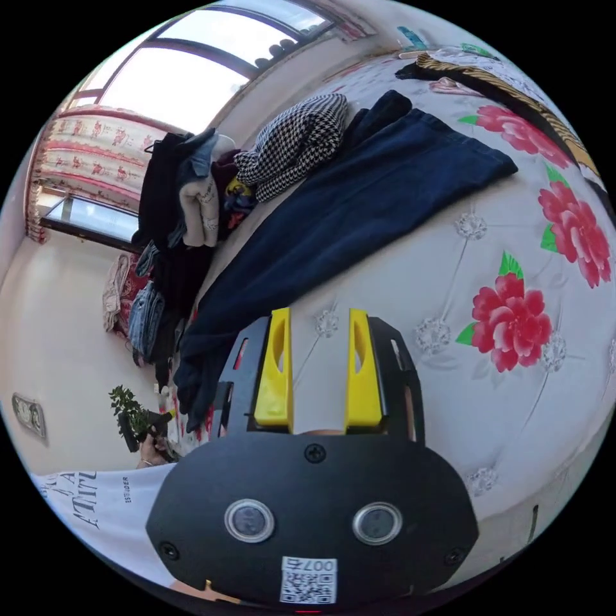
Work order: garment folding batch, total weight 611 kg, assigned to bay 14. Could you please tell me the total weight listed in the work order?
611 kg

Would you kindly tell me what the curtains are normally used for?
They are normally used to block light and give privacy at a window.

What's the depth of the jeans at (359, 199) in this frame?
Seen from the camera, the jeans at (359, 199) lies at a depth of 8.2 inches.

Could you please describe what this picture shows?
A fisheye view shows a black gripper with yellow fingers over a white floral-patterned surface, with dark blue trousers laid out, piles of folded clothes and a bright window behind.

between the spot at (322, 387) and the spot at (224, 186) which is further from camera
Comparing the spot at (322, 387) with the spot at (224, 186), the object at greater depth is the spot at (224, 186).

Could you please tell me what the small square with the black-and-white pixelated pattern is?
It is a QR code label.

